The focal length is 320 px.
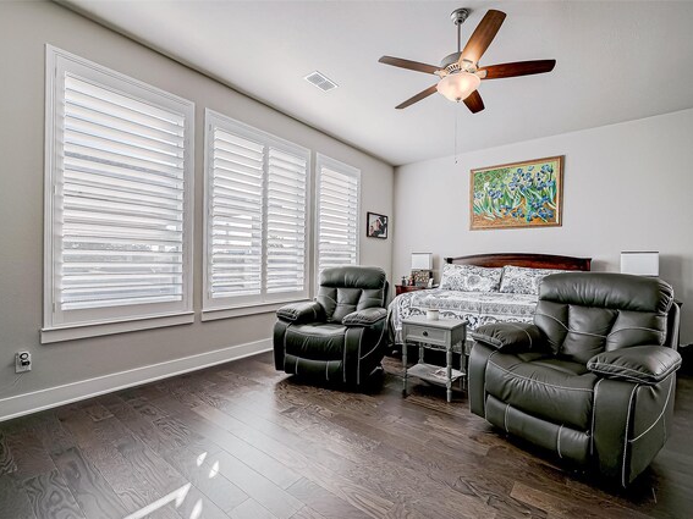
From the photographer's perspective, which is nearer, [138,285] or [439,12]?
[439,12]

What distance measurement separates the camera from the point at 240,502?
1.54 meters

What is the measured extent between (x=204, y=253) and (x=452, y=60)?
284 centimetres

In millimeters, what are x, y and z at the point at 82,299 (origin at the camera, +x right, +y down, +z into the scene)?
(-2117, 323, 2599)

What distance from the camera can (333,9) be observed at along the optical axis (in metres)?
2.46

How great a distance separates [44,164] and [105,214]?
19.8 inches

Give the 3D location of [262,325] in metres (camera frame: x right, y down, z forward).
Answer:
(-1.04, 0.81, 4.00)

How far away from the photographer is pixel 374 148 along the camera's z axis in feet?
18.0

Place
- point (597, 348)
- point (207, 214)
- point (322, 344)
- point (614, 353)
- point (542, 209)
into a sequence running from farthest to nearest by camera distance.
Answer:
point (542, 209), point (207, 214), point (322, 344), point (597, 348), point (614, 353)

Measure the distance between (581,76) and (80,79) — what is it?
455 cm

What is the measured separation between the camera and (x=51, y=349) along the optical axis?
246 centimetres

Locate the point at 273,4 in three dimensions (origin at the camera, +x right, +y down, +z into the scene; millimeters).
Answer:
(-549, -1910, 2426)

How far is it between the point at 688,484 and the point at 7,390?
13.8 ft

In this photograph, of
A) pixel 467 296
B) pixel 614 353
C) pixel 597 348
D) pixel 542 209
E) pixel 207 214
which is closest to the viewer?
pixel 614 353

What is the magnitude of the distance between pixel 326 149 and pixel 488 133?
2379 mm

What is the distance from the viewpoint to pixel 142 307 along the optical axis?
295 centimetres

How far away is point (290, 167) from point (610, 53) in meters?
3.48

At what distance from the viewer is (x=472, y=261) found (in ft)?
17.6

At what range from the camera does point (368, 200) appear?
584 cm

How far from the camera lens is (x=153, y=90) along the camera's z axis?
301 cm

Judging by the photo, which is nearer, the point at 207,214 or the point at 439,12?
the point at 439,12

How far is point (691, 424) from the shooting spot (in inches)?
92.1

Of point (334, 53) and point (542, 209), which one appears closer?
point (334, 53)
